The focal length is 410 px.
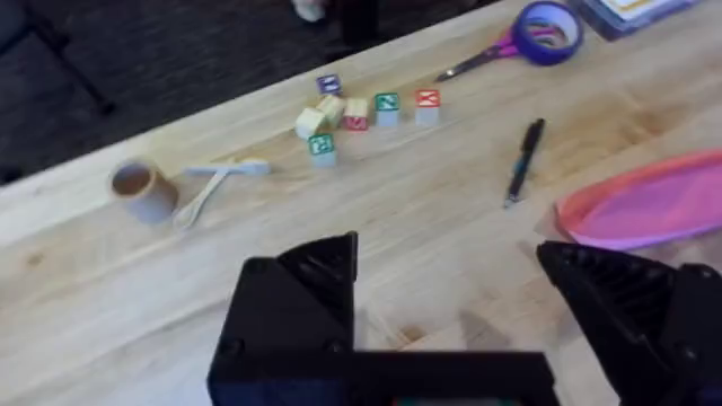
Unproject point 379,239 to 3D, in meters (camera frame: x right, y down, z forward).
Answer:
(0.025, 0.038, 0.483)

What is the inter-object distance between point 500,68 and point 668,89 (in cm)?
22.1

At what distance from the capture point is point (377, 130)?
0.549m

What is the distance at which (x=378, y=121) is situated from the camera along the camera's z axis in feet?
1.806

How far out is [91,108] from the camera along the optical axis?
1746 millimetres

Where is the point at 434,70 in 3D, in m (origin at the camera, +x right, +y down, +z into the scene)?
(0.109, -0.194, 0.585)

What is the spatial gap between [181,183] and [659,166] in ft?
1.790

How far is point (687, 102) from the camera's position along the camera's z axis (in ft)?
1.774

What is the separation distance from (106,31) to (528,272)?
2204 mm

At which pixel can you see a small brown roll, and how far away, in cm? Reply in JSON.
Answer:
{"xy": [142, 185], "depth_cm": 50.1}

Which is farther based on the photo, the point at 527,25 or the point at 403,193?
the point at 527,25

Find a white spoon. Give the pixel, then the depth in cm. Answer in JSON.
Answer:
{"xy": [220, 179], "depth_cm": 52.8}

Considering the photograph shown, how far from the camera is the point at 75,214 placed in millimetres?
527

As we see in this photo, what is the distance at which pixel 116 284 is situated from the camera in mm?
482

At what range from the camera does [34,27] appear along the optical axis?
56.88 inches

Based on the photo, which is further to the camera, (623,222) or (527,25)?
(527,25)

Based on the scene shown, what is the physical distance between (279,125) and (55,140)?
1.607 m

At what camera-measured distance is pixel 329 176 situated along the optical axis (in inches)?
20.58

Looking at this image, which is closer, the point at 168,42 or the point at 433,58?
the point at 433,58
